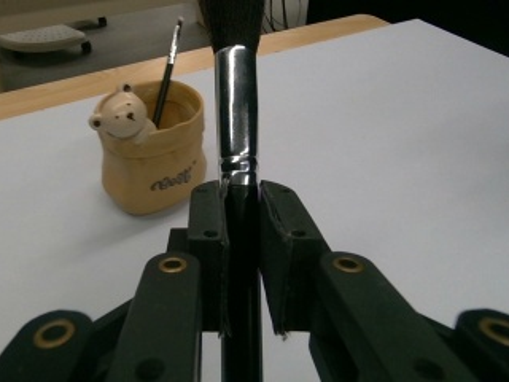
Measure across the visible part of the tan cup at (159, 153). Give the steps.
Actual size ≈ 8.8 cm
Opposite edges: (107, 190), (203, 123)
Size in the image = √((203 − 107)² + (190 − 123)²) = 117 px
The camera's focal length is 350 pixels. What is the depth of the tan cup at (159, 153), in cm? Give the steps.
Distance = focal length × actual size / size in the image = 350 × 8.8 / 117 = 26.3 cm
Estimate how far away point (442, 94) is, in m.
0.405
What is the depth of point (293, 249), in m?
0.071
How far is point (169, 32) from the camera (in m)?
1.970
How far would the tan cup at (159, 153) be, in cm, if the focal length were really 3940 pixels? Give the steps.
Distance = focal length × actual size / size in the image = 3940 × 8.8 / 117 = 296.3 cm
